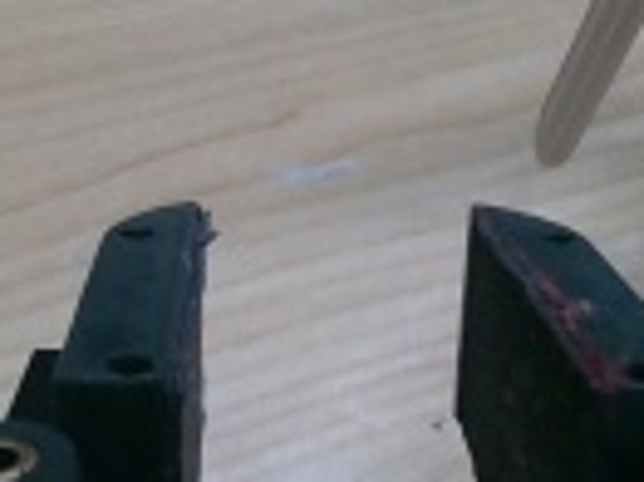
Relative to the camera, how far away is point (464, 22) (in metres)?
0.281

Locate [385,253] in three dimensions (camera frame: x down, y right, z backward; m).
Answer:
(0.002, 0.012, -0.209)

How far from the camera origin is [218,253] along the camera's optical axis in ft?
0.658

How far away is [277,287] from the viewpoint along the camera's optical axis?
197 mm

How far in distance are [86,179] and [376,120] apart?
0.069m

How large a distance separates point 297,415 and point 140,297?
0.317 feet

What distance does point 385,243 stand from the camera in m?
0.211

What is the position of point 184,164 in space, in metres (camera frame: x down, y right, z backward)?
(-0.016, -0.029, -0.219)

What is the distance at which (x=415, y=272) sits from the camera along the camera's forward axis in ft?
0.678

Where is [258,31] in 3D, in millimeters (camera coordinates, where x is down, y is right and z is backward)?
(-51, -16, -260)

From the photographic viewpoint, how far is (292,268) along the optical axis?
0.660 ft

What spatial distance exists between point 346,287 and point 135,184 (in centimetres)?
4.8

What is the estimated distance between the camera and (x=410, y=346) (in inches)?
7.55

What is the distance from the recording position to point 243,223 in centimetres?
20.8

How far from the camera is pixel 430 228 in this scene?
0.217m
